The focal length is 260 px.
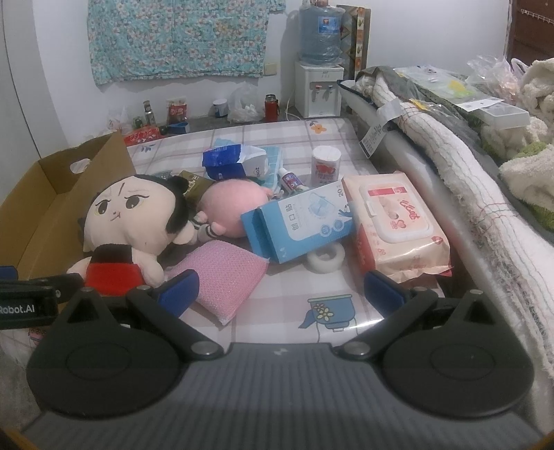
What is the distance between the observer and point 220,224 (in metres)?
0.363

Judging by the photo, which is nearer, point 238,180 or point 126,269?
point 126,269

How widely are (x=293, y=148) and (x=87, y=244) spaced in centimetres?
45.2

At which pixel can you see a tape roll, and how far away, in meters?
(327,258), 0.349 meters

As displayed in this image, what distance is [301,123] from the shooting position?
631 mm

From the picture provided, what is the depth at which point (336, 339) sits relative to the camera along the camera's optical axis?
268 mm

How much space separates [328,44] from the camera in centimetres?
138.5

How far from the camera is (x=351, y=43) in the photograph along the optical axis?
1.424m

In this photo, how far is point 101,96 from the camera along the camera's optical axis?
1453mm

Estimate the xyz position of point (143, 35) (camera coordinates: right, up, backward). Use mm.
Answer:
(-959, 1240, -1283)

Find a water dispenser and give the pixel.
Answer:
[319,69]

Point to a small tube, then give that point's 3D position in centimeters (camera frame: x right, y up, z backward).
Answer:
[293,182], at (1.9, 5.5, -44.1)

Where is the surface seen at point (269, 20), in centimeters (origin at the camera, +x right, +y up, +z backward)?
(-8.6, 131.5, -140.3)

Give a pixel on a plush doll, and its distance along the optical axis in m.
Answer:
(128, 222), 0.301 m

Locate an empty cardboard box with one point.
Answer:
[38, 194]

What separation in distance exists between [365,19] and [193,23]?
1.148 meters

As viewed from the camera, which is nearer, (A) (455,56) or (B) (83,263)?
(B) (83,263)

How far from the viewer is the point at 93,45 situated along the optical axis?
120.5cm

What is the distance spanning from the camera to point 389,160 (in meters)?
0.488

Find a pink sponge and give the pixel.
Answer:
(222, 277)

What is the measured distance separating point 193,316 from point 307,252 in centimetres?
17.7

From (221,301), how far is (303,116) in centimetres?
165.1

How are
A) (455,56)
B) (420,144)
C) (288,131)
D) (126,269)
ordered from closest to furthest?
(126,269) → (420,144) → (288,131) → (455,56)
